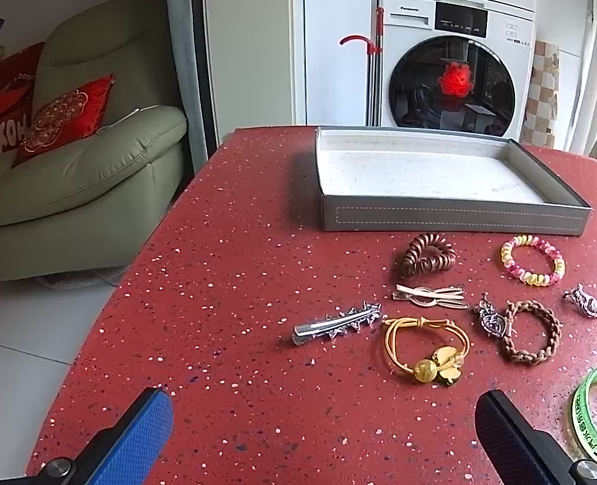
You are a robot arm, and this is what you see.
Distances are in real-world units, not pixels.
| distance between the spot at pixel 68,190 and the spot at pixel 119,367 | 0.867 m |
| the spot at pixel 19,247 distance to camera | 0.942 m |
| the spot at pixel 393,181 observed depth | 0.396 m |
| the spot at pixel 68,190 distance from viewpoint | 0.860 m |
